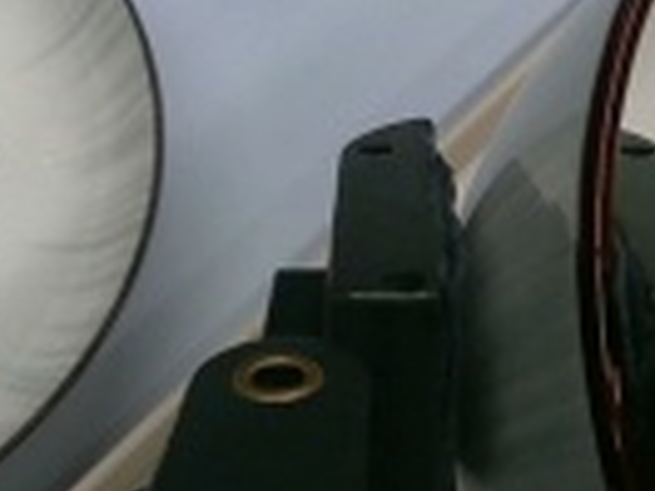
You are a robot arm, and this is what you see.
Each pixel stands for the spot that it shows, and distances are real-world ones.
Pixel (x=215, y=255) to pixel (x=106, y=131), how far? Roughly 38 mm.
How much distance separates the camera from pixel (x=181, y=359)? About 242 mm.
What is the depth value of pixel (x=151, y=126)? It's roughly 229 mm from the lens.
